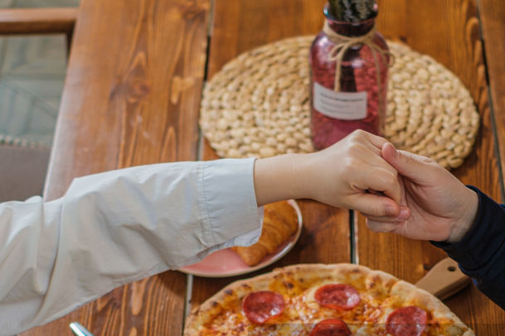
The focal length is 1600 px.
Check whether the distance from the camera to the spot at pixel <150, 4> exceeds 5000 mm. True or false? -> false
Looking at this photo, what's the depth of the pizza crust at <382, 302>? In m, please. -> 1.881 m
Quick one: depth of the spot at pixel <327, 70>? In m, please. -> 2.020 m
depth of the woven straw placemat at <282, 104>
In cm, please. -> 218.7 cm
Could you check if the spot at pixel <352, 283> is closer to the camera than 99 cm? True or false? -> false
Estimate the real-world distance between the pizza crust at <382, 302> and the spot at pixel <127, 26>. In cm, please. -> 71.1 cm
